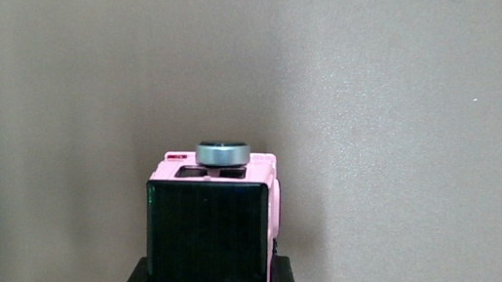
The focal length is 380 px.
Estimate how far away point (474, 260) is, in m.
0.172
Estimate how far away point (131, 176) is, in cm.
18.1
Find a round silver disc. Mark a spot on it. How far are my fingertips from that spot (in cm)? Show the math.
Where the fingertips would meet: pixel (213, 276), depth: about 16.4 cm
Round silver disc: pixel (211, 153), depth: about 13.2 cm
Ahead = object depth - fingertip depth = 13.2 - 16.4 = -3.2 cm
Right of the fingertips: about 0.1 cm
Down from the fingertips: about -5.5 cm
Distance = sqrt(ahead^2 + right^2 + down^2) = sqrt((-3.2)^2 + 0.1^2 + (-5.5)^2) = 6.4 cm
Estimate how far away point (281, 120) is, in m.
0.175
